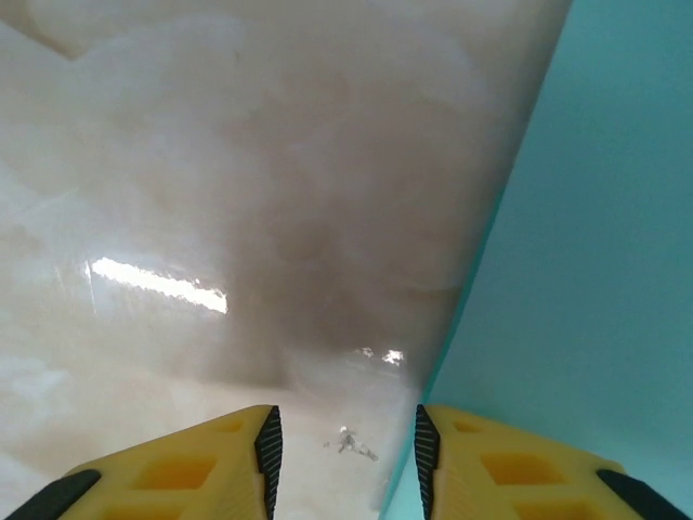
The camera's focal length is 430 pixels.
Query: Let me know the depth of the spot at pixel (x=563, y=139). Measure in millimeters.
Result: 82 mm
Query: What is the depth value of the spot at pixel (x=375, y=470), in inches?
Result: 4.4 in
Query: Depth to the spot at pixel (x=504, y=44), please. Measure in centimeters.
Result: 7.7 cm
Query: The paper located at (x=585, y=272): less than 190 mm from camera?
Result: Yes
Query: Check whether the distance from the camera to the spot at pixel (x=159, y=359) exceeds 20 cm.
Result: No
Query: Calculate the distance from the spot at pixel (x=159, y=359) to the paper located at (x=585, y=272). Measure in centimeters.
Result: 10.0 cm
